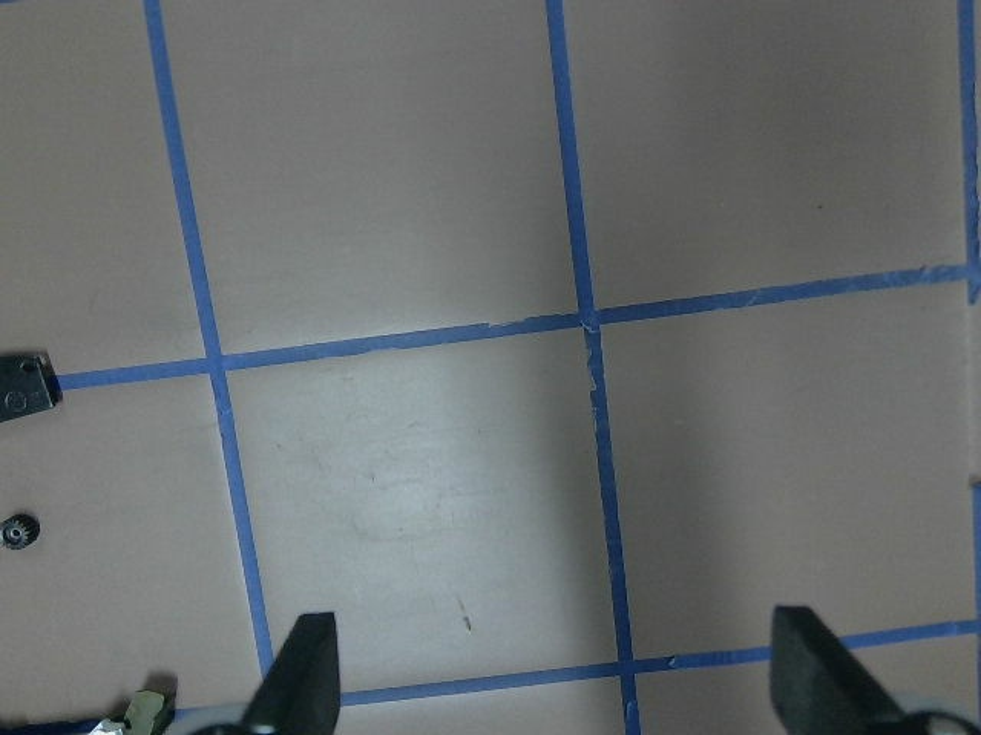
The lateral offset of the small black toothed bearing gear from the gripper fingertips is 12.7 in to the left.
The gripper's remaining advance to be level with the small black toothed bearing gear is 11.5 in.
